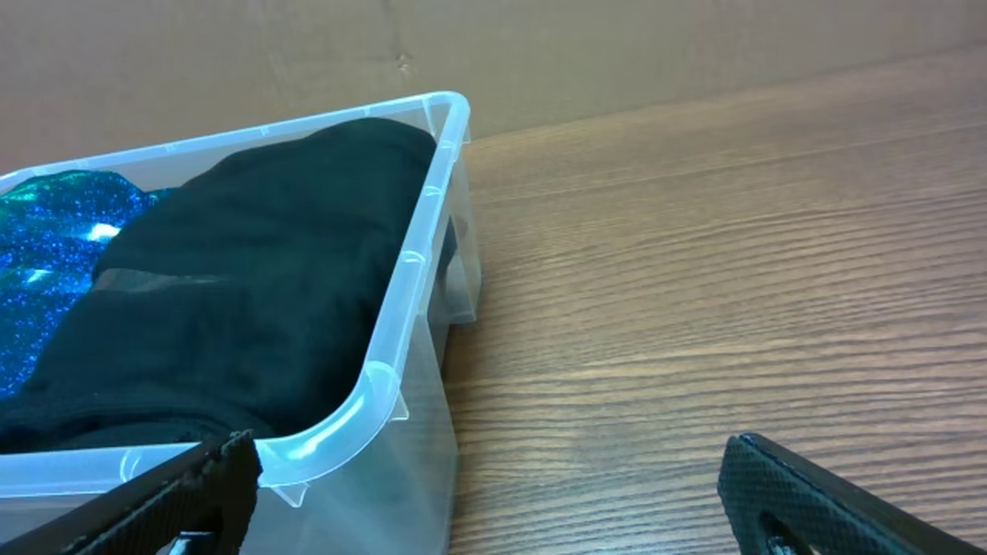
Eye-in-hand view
To grab the black cloth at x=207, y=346, do I steer left or right?
=> left
To grab the container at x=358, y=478, do I steer left or right?
=> left
Measure how far the container sits above or below the gripper's centerline in the wrist view.
=> 6.2 centimeters down
Would the gripper still be short of the container after advancing 10 centimeters in the direction it points? Return a boolean.
=> false
